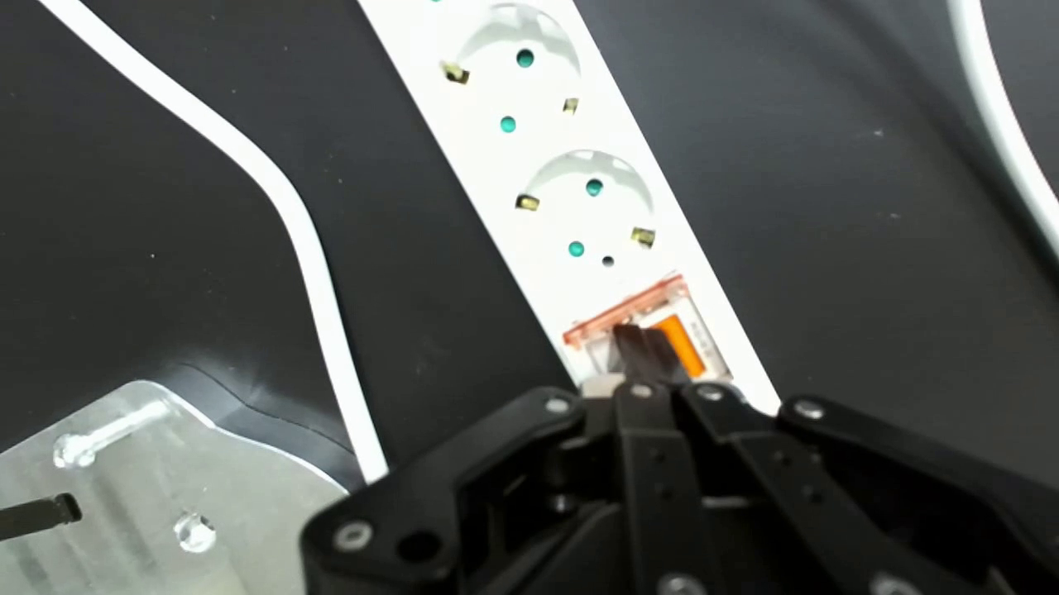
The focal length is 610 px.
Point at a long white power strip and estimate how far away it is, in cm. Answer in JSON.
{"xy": [501, 67], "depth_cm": 19.4}
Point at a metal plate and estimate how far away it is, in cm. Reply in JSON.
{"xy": [174, 473], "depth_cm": 21.7}
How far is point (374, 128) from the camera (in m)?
0.205
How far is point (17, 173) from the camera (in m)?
0.223
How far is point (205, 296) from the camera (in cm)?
22.4
